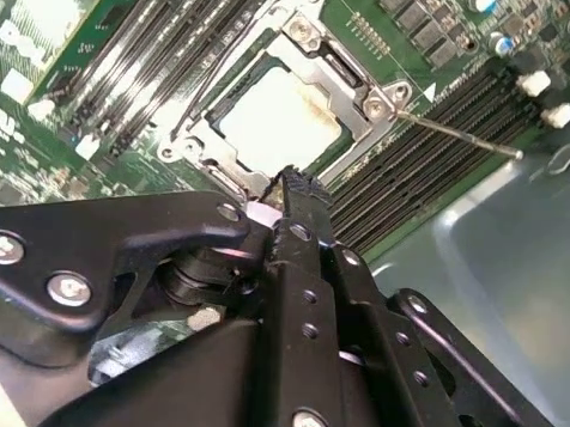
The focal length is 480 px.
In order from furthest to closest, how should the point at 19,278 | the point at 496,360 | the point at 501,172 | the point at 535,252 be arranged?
the point at 501,172 > the point at 535,252 > the point at 496,360 > the point at 19,278

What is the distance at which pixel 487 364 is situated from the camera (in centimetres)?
10.8

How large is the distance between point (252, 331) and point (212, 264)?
0.030 metres

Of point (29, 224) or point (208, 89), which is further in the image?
point (208, 89)

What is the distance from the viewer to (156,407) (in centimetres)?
6.1

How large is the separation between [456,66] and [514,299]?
0.099 m

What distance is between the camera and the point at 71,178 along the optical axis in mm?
228

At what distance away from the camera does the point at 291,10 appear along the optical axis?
7.53 inches

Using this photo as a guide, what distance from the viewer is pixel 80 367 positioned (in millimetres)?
69

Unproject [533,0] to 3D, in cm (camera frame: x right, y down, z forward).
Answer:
(9.8, -8.5, 19.5)

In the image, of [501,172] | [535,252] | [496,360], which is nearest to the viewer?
[496,360]

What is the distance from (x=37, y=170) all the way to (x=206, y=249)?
159 mm

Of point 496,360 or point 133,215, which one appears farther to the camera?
point 496,360

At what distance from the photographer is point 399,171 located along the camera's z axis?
229 millimetres

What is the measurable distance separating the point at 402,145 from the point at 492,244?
0.194 feet

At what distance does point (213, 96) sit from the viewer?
206 millimetres

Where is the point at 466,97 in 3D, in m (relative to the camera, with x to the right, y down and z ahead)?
(0.078, -0.050, 0.210)

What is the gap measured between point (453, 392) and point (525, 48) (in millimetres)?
160

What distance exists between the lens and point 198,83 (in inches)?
8.08

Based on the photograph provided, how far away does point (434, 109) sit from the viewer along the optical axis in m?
0.216

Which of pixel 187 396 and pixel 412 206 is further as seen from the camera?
pixel 412 206

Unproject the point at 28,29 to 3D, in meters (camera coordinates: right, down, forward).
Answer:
(-0.106, -0.076, 0.192)

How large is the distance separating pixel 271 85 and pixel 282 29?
0.073ft
